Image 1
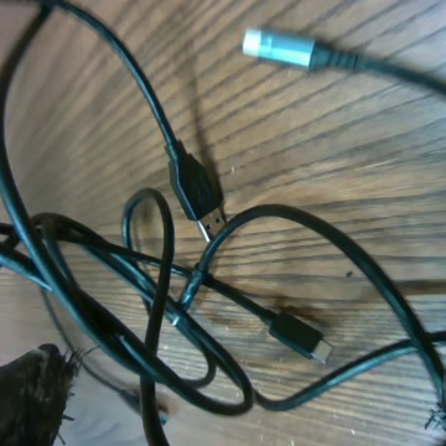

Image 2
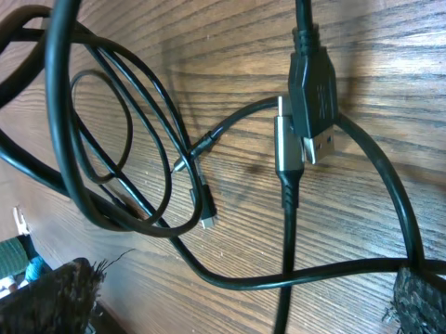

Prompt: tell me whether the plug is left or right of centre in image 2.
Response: right

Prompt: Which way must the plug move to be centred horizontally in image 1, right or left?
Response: left

